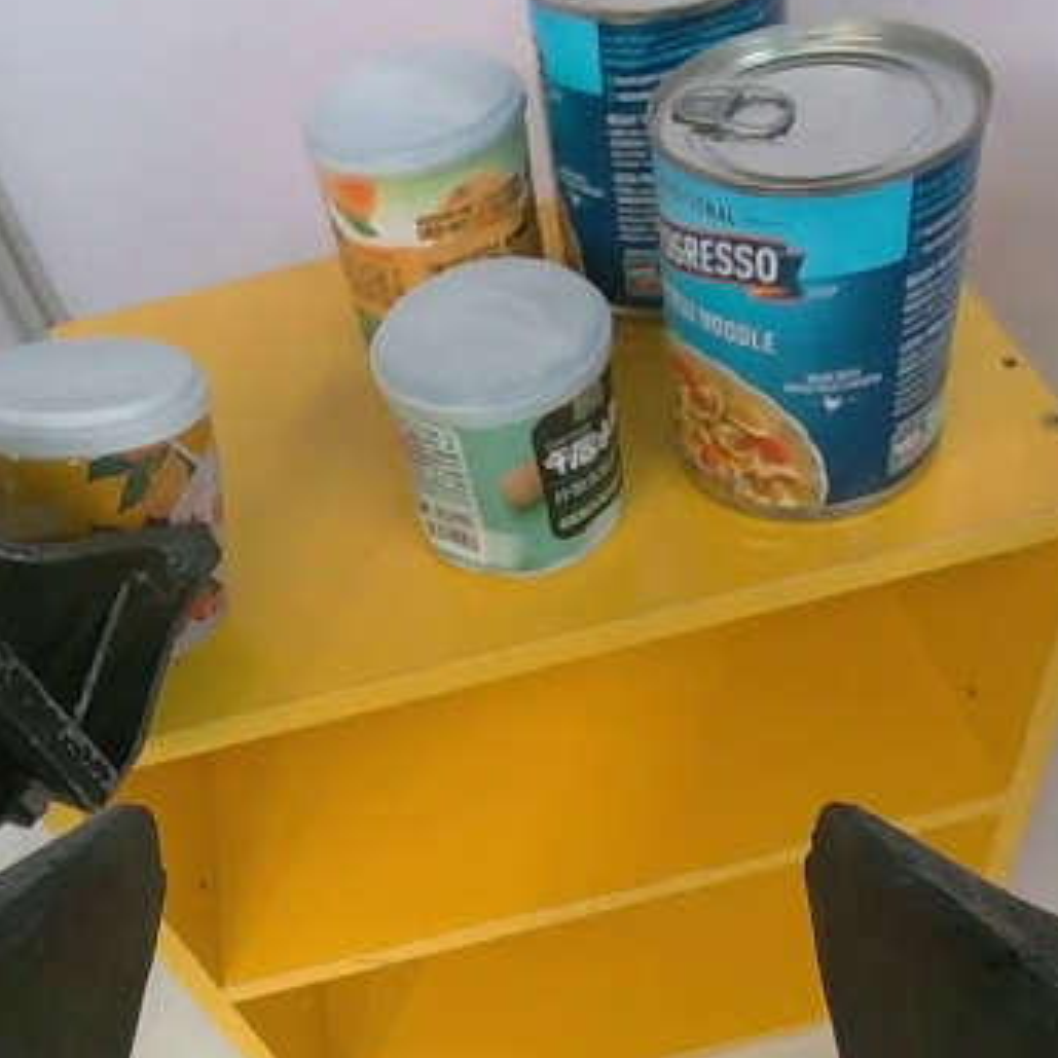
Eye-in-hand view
Which way does the Progresso can at x=818, y=152 slide in the picture if it's pulled toward the yellow can at x=87, y=436, right or left? Answer: left
Poking the yellow can at x=87, y=436 so it drifts toward the Progresso can at x=818, y=152: right or left side, as the camera sees it? Answer: left
If paint floods the photo upward from the bottom, does the Progresso can at x=818, y=152 stay clear of it longer than the yellow can at x=87, y=436? Answer: yes
